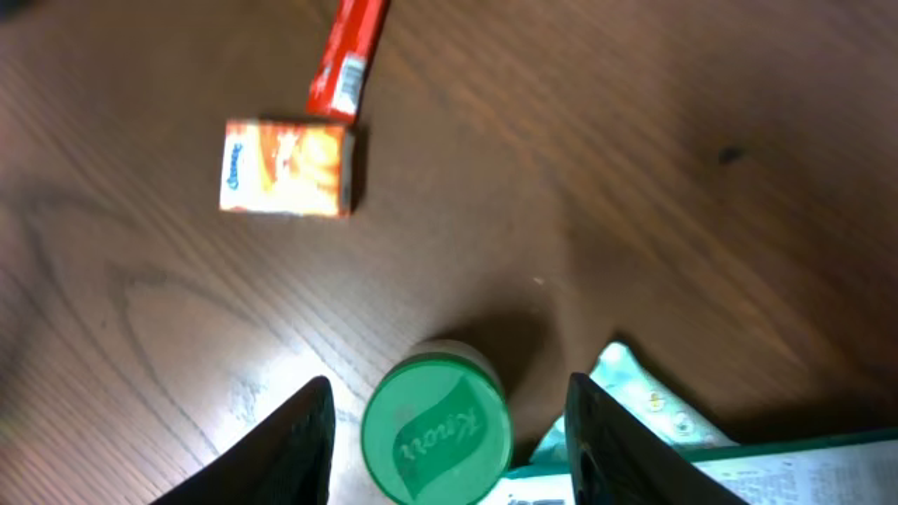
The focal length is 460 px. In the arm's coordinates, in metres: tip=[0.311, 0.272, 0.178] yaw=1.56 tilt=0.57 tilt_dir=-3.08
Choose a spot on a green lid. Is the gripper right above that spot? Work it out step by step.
Green lid: at (438, 436)
Where the gripper would land: (455, 364)
Gap right in the picture ~ -0.008 m
Gap up in the picture ~ -0.030 m
Picture right, in the arm's axes = (cos(yaw), sin(yaw)) = (cos(1.56), sin(1.56)) = (0.011, 1.000)
Picture up, in the arm's axes = (-sin(yaw), cos(yaw)) = (-1.000, 0.011)
Move = gap right * picture right + gap up * picture up = -0.008 * (0.011, 1.000) + (-0.030) * (-1.000, 0.011) = (0.030, -0.008) m
Goal = tip + move = (0.311, 0.272) + (0.030, -0.008) = (0.341, 0.264) m
Distance to move = sqrt(0.030**2 + (-0.008)**2) = 0.031 m
Lined up (within 0.02 m)? 0.031 >= 0.02, so no
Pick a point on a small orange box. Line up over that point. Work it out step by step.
Small orange box: at (288, 160)
Where the gripper would land: (455, 364)
Gap right in the picture ~ -0.098 m
Gap up in the picture ~ 0.108 m
Picture right, in the arm's axes = (cos(yaw), sin(yaw)) = (cos(1.56), sin(1.56)) = (0.011, 1.000)
Picture up, in the arm's axes = (-sin(yaw), cos(yaw)) = (-1.000, 0.011)
Move = gap right * picture right + gap up * picture up = -0.098 * (0.011, 1.000) + 0.108 * (-1.000, 0.011) = (-0.109, -0.097) m
Goal = tip + move = (0.311, 0.272) + (-0.109, -0.097) = (0.202, 0.175) m
Distance to move = sqrt((-0.109)**2 + (-0.097)**2) = 0.146 m
Lined up to begin with (within 0.02 m)? 0.146 >= 0.02, so no
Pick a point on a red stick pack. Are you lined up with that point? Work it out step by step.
Red stick pack: at (334, 93)
Where the gripper would land: (455, 364)
Gap right in the picture ~ -0.080 m
Gap up in the picture ~ 0.159 m
Picture right, in the arm's axes = (cos(yaw), sin(yaw)) = (cos(1.56), sin(1.56)) = (0.011, 1.000)
Picture up, in the arm's axes = (-sin(yaw), cos(yaw)) = (-1.000, 0.011)
Move = gap right * picture right + gap up * picture up = -0.080 * (0.011, 1.000) + 0.159 * (-1.000, 0.011) = (-0.160, -0.078) m
Goal = tip + move = (0.311, 0.272) + (-0.160, -0.078) = (0.151, 0.194) m
Distance to move = sqrt((-0.160)**2 + (-0.078)**2) = 0.178 m
Lined up (within 0.02 m)? 0.178 >= 0.02, so no
